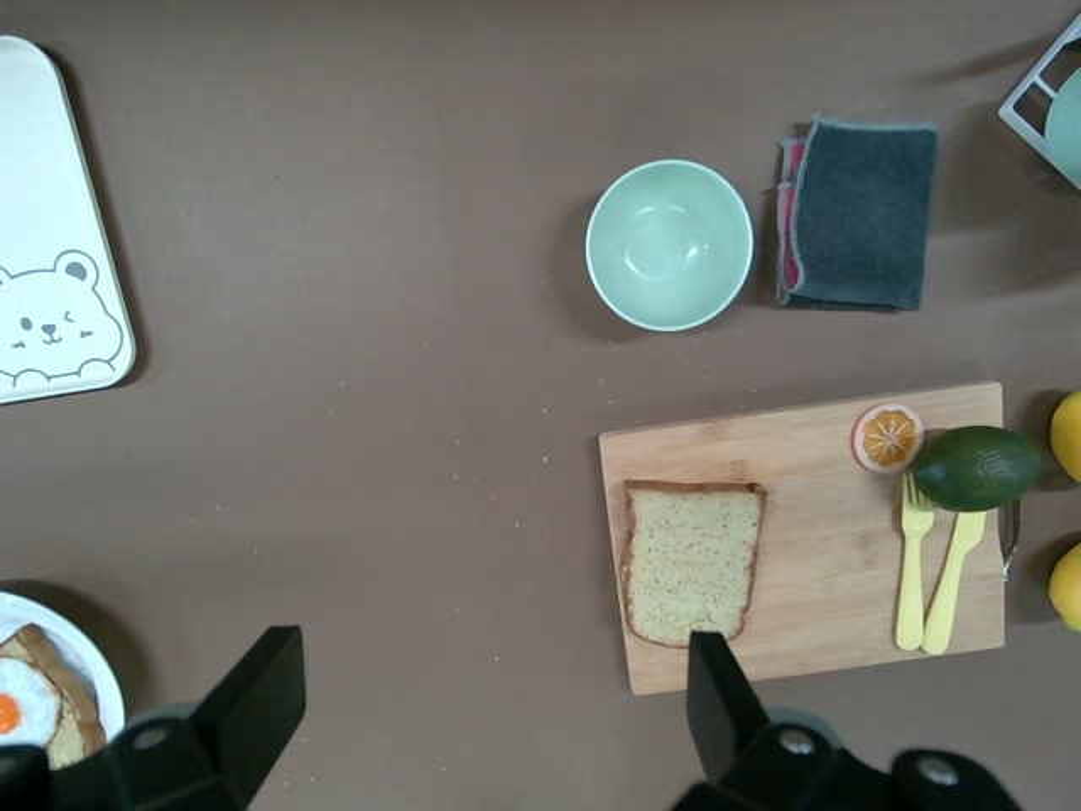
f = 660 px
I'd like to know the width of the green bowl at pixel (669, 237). I'd put it at 0.118 meters.
